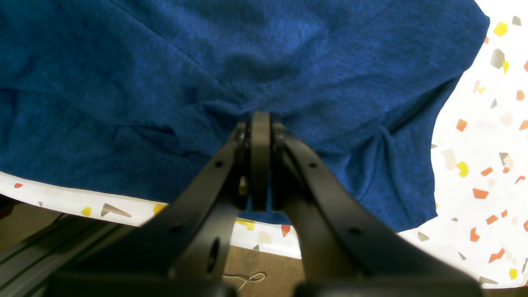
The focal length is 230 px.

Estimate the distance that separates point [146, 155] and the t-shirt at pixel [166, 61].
~6.9 cm
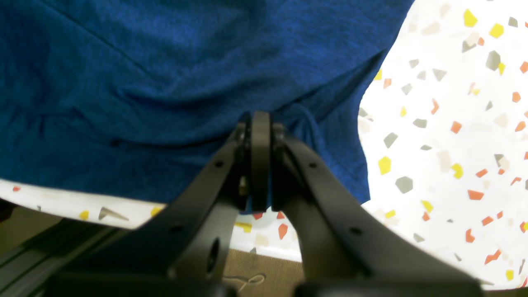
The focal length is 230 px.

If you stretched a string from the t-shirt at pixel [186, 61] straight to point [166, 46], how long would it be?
~1.5 cm
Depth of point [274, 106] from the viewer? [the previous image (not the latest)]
~15.4 cm
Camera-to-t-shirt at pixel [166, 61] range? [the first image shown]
~15.0 cm
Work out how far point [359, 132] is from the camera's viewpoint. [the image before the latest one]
~15.9 cm
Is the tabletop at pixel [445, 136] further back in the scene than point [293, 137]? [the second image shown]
yes
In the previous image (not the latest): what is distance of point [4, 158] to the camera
~16.6 cm
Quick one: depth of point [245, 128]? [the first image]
~10.5 cm
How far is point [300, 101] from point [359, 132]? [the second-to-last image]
~4.7 cm
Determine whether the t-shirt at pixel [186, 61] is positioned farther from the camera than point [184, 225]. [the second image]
yes
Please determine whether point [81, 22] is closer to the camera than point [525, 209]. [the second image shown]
yes
